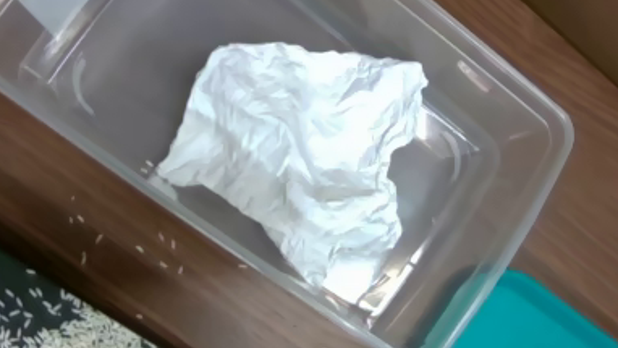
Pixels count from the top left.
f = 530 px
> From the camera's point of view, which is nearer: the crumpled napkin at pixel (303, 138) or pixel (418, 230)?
The crumpled napkin at pixel (303, 138) is in front.
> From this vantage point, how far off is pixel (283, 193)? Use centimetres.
34.3 centimetres or so.
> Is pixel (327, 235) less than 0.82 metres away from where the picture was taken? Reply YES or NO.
YES
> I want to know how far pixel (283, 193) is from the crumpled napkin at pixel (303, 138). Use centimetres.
About 4.0 centimetres apart.
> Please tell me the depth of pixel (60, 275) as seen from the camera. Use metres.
Its depth is about 0.367 metres.
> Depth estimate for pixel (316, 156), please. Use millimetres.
The depth is 356 millimetres.
